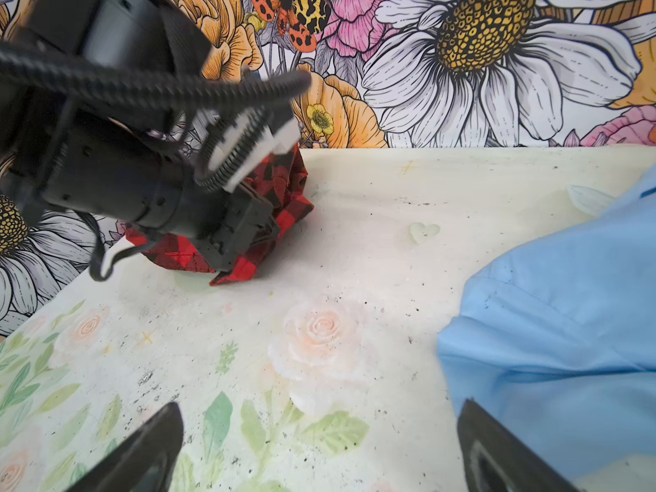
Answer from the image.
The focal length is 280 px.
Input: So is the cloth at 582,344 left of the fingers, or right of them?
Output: right
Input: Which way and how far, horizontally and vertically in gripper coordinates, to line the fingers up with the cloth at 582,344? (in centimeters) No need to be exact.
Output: right 16 / down 3
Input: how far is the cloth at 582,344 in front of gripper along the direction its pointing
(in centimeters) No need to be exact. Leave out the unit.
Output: 7
